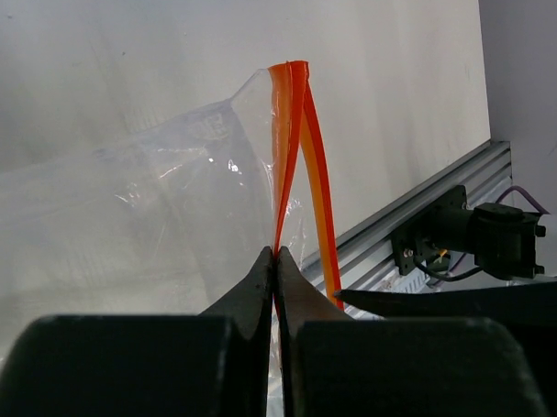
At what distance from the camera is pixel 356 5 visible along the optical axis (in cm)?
41.3

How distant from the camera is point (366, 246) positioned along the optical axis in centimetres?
46.5

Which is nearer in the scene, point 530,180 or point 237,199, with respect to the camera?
point 237,199

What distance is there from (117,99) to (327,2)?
0.834 ft

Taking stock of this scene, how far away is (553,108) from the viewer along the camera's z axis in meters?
0.639

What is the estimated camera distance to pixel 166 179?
29.6 centimetres

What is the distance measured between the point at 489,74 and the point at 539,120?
0.127 m

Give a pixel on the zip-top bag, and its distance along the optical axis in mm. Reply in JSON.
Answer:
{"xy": [138, 208], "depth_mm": 284}

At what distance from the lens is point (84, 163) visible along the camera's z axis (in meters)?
0.259

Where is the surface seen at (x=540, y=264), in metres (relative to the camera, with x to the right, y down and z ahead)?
(0.309, 0.066, 0.415)

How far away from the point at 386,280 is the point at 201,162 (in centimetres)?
31.4

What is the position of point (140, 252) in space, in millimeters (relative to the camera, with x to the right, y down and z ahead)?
(-112, 36, 289)

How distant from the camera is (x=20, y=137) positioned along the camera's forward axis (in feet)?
0.768

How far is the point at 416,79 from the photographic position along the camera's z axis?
50.2cm

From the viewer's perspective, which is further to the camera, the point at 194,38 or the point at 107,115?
the point at 194,38

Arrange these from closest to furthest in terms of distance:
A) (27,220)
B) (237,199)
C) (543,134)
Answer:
(27,220) → (237,199) → (543,134)

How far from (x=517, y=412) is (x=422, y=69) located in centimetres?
56.1

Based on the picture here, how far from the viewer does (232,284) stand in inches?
13.58
